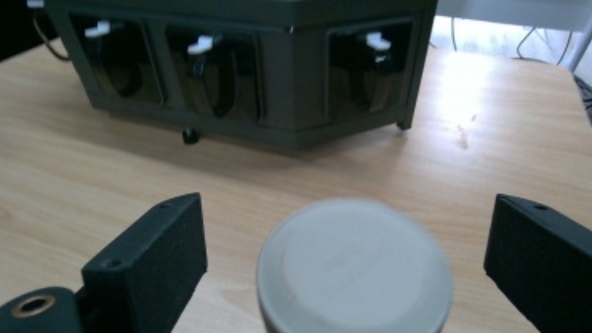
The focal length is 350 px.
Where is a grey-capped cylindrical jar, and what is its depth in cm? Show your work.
Pixel: (354, 288)
Opposite edges: (256, 291), (452, 291)
Size in the image = 452 - 256 = 196 px
Real size ≈ 4.8 cm
Distance from the camera = focal length * real size / size in the image = 350 * 4.8 / 196 = 8.6 cm
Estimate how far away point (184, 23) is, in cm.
25.9
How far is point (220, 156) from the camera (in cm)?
33.2
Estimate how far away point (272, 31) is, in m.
0.241
